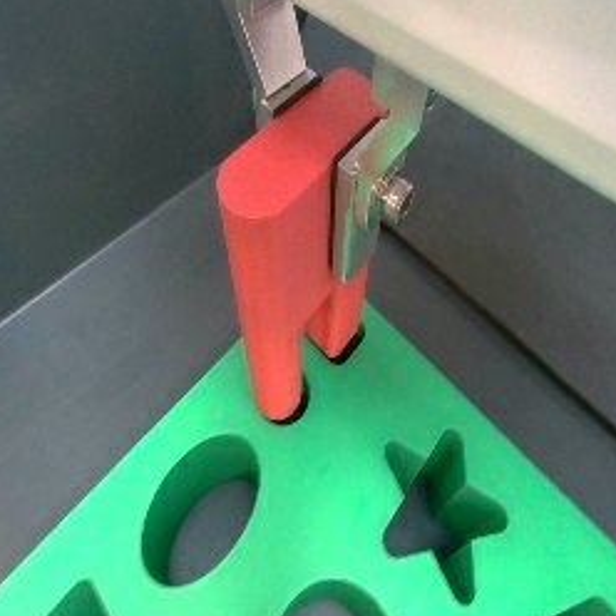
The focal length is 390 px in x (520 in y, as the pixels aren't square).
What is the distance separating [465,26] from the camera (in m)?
0.068

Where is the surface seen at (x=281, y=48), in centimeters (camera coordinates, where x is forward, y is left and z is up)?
(12.1, 0.8, 6.1)

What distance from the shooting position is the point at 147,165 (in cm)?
29.5

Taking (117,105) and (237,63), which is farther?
(237,63)

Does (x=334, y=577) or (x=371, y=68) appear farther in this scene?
(x=371, y=68)

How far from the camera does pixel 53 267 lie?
270mm

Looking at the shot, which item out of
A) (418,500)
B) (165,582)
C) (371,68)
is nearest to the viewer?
(165,582)

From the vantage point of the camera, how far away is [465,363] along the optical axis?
0.867ft

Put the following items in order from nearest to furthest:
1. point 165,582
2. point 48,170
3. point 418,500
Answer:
1. point 165,582
2. point 418,500
3. point 48,170

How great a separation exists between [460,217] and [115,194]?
254 millimetres

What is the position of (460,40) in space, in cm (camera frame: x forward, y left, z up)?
(6.9, -2.7, 3.6)

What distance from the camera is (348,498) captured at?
171 millimetres

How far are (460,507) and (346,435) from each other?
0.065 metres

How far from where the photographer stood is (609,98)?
5.8 cm

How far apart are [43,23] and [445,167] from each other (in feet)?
0.878

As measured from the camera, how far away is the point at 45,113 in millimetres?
237

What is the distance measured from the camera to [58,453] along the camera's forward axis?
0.721ft

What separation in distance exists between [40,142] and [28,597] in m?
0.198

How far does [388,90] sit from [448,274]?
0.203 m

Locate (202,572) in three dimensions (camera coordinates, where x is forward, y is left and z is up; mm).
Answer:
(196, 54, -102)

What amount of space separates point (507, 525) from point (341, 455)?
76 millimetres

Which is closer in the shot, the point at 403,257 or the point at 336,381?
the point at 336,381

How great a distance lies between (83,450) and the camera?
22.2cm
